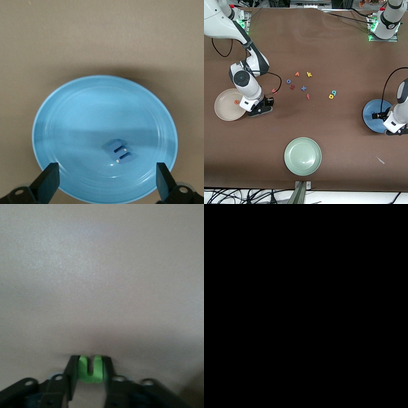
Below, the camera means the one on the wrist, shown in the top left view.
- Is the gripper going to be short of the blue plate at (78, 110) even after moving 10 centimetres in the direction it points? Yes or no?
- no
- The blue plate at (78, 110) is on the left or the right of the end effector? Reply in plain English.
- The blue plate at (78, 110) lies to the gripper's left.
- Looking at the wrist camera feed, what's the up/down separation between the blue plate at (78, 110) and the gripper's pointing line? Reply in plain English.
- The end-effector-frame vertical offset from the gripper line to the blue plate at (78, 110) comes out to 4.7 centimetres up.
